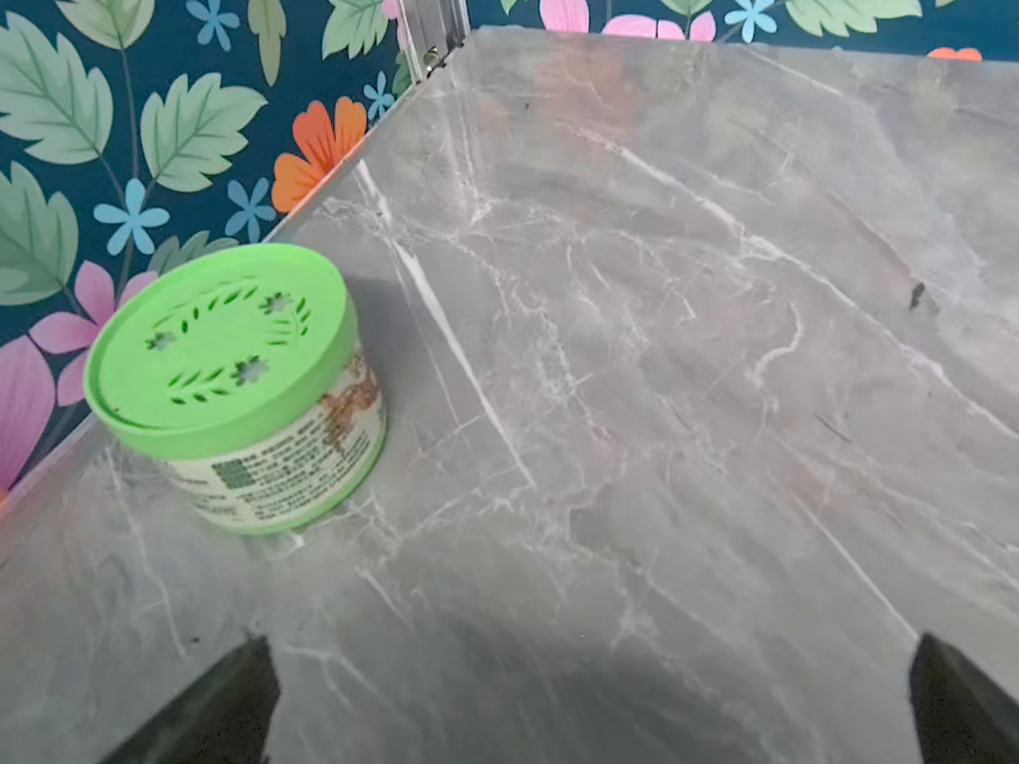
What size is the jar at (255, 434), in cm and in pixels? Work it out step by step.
Real size ≈ 8.2 cm
Opposite edges: (184, 267), (295, 526)
Size in the image = √((295 - 184)² + (526 - 267)²) = 282 px
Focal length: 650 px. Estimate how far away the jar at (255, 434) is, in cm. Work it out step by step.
Depth = focal length × real size / size in the image = 650 × 8.2 / 282 = 18.9 cm
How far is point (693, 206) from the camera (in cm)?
29.7
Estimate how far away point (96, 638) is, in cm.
18.0
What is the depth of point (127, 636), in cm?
18.0
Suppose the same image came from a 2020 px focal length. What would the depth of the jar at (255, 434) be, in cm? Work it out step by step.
Depth = focal length × real size / size in the image = 2020 × 8.2 / 282 = 58.7 cm
